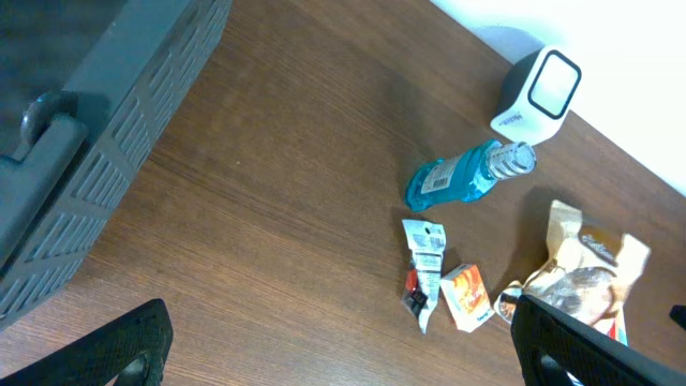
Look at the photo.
The distance between the lens and point 580,67 is fifty-one centimetres.
Looking through the camera, point 604,213 is about sixty-two centimetres away.
From point 178,268 to point 160,293 it is three centimetres.
The depth of point 532,154 is thirty-two centimetres.
The depth of point 160,293 is thirty-five centimetres.
The straight-line distance between point 560,237 and point 604,213 is eighteen centimetres.
